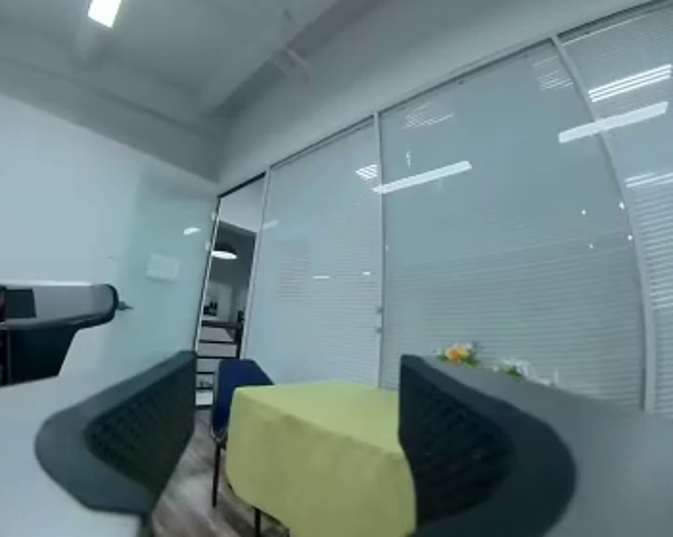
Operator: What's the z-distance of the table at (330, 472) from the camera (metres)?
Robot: Depth: 0.750 metres.
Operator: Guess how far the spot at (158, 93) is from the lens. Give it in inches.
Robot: Roughly 92.9 inches.
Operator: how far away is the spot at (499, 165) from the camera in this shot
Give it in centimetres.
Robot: Maybe 119.7 centimetres.
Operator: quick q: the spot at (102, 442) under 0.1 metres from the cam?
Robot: yep
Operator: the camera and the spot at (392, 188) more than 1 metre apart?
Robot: yep
